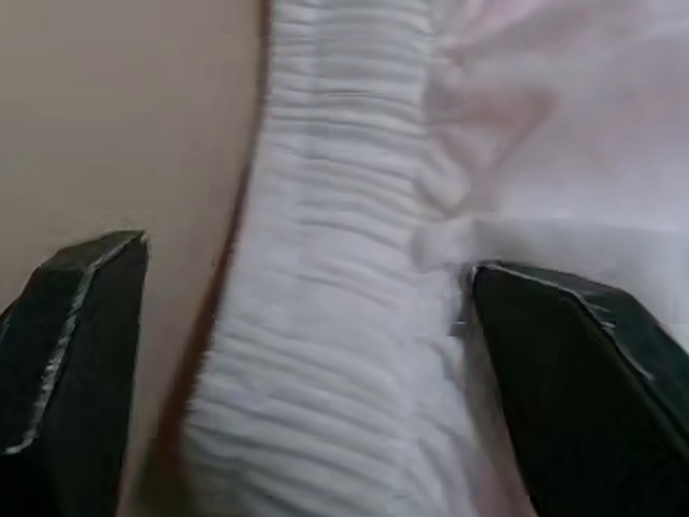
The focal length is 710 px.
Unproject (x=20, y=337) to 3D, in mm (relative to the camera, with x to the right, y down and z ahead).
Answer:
(-31, 8, 65)

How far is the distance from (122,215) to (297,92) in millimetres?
32

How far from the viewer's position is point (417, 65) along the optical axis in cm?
10.9

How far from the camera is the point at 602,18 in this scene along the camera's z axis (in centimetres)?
11.6

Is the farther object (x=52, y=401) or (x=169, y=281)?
(x=169, y=281)

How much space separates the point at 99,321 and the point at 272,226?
3.0 centimetres

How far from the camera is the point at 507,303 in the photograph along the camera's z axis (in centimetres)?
9.2

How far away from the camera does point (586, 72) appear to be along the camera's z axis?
0.11m

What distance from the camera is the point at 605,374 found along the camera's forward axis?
7.2 cm

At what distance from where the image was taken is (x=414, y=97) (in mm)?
109

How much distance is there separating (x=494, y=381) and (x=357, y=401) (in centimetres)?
1.8

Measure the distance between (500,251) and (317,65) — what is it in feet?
0.12

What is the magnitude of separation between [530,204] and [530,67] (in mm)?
23

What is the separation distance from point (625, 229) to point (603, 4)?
0.04 meters

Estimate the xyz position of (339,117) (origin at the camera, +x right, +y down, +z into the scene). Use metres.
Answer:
(-0.001, -0.021, 0.104)

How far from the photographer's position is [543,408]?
0.268 feet

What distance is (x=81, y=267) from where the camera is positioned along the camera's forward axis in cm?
7.6

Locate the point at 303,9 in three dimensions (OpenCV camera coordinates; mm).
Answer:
(-6, -38, 105)

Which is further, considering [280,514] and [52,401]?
[280,514]

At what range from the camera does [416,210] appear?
106 millimetres

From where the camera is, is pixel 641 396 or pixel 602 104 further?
pixel 602 104
